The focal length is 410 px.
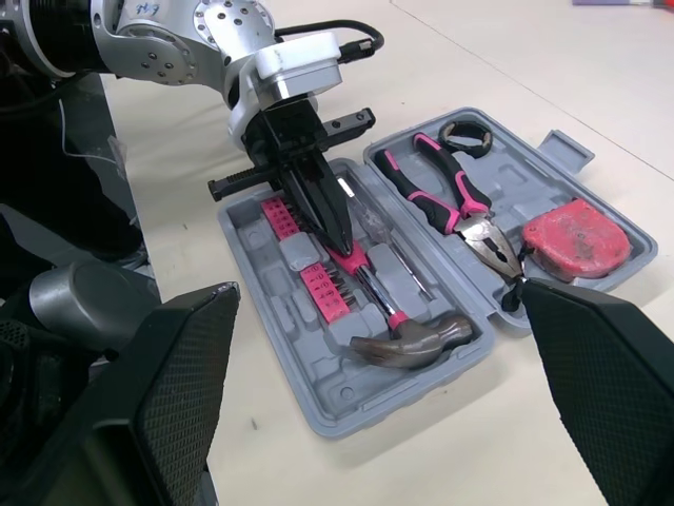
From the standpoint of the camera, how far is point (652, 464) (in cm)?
6.0

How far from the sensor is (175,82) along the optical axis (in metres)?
0.304

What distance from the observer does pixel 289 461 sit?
0.742 ft

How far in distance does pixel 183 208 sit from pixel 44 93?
141 mm

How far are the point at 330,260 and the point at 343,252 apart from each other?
0.064ft

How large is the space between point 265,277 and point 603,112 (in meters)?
0.348

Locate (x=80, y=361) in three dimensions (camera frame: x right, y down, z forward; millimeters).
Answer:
(-203, 86, 330)

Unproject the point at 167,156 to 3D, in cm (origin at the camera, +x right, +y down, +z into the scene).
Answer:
(-16.3, -9.5, 40.8)

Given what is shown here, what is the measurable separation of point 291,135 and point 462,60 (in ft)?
0.973

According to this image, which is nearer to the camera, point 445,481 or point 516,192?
point 445,481

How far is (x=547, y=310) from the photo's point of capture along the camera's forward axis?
8.8cm

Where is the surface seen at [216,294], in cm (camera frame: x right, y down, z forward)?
(-2.5, 0.9, 8.9)

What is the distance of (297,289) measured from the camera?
0.276m

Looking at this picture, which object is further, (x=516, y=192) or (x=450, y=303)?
(x=516, y=192)

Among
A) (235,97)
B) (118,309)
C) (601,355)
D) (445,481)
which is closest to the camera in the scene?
(601,355)

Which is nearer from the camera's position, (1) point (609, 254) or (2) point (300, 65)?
(2) point (300, 65)

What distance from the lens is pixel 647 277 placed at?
268 millimetres

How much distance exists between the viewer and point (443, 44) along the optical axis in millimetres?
487

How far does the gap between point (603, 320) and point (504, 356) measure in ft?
0.638

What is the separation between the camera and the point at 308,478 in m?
0.220

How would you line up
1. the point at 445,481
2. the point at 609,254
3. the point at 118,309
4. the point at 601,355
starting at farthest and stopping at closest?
the point at 118,309
the point at 609,254
the point at 445,481
the point at 601,355

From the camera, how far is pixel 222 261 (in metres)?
0.317

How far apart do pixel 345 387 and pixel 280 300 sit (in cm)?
7.1
